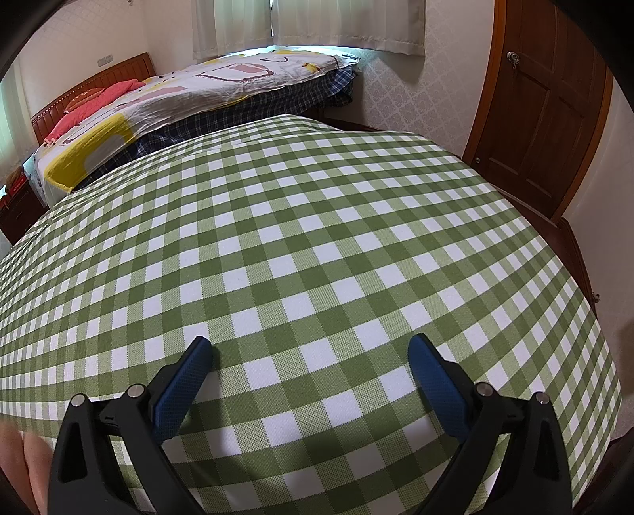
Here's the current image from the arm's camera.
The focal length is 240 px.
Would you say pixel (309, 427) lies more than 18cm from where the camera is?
No.
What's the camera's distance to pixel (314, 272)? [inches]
Looks like 5.5in.
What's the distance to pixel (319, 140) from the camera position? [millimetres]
It's about 240mm away.
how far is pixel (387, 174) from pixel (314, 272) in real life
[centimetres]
My estimate is 13.3cm.
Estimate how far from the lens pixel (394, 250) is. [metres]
It's about 0.149m away.
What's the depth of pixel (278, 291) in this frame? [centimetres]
Maybe 13.3cm.
